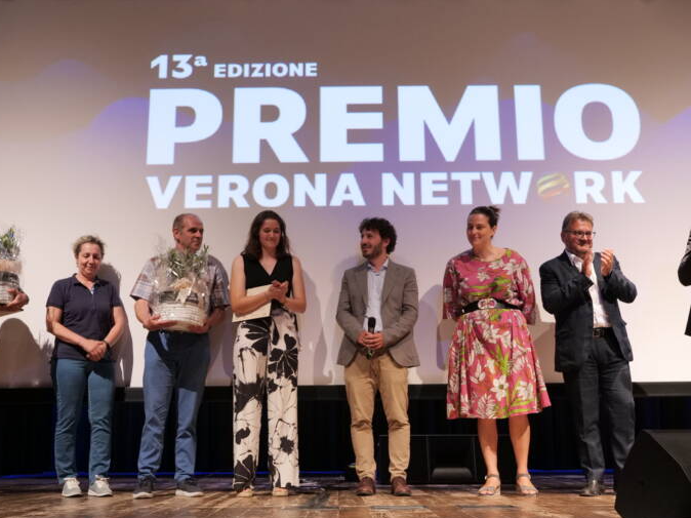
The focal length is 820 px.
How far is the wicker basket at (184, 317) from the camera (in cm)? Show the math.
Edge pixels: (154, 313), (207, 317)
True span ~ 31.1 cm
Apparent span = sqrt((207 - 154)**2 + (317 - 313)**2) = 53 px
Depth = focal length * true span / apparent span = 820 * 31.1 / 53 = 481.2 cm
